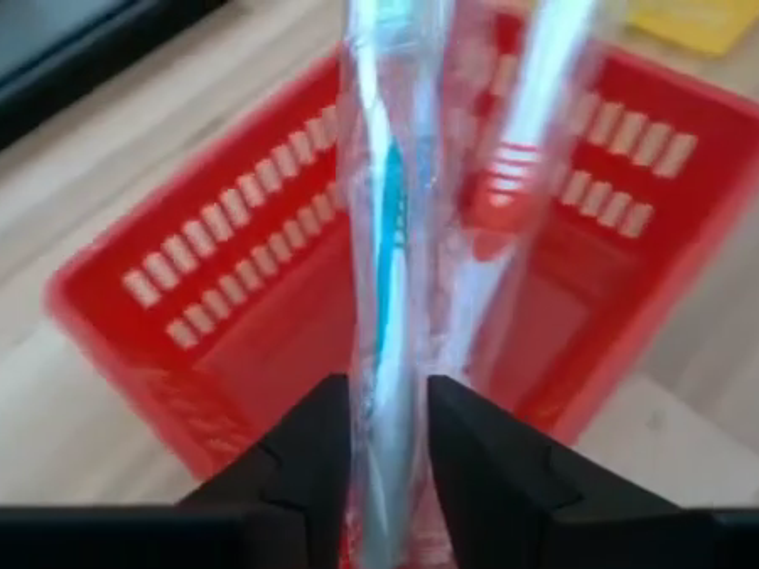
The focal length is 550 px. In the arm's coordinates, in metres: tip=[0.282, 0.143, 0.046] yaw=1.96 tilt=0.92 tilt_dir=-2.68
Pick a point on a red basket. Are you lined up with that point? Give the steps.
Red basket: pixel (218, 287)
Where the gripper would land if lowered straight down: (390, 404)
Error right in the image: about -0.051 m
Error up in the image: about 0.052 m
Image right, in the arm's axes = (cos(yaw), sin(yaw)) = (cos(1.96), sin(1.96)) = (-0.379, 0.925)
Image up, in the arm's axes = (-sin(yaw), cos(yaw)) = (-0.925, -0.379)
Move = error right * image right + error up * image up = -0.051 * (-0.379, 0.925) + 0.052 * (-0.925, -0.379) = (-0.029, -0.067) m
Goal = tip + move = (0.282, 0.143) + (-0.029, -0.067) = (0.253, 0.076) m
Length of the move = sqrt((-0.029)^2 + (-0.067)^2) = 0.073 m
Lined up (within 0.02 m)? 0.073 >= 0.02, so no
